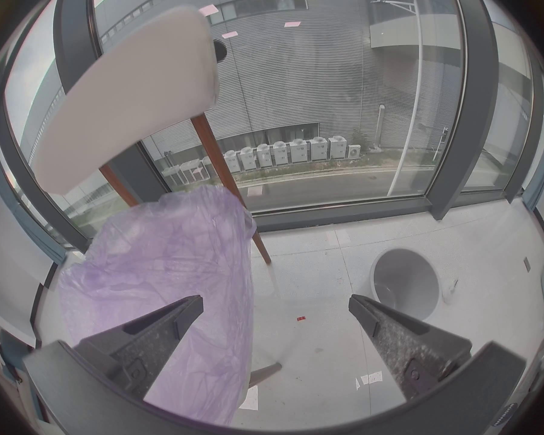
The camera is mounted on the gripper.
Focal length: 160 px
What is the depth value of pixel (389, 140) in millimeters? Answer in a sentence. Pixel (389, 140) sits 514 mm from the camera.
Camera distance of pixel (357, 267) in millimeters? Answer in a sentence. The picture puts pixel (357, 267) at a depth of 591 mm.
Estimate how far from the lens pixel (371, 276) is. I need it in millimeters. Answer in a sentence. The picture puts pixel (371, 276) at a depth of 343 mm.
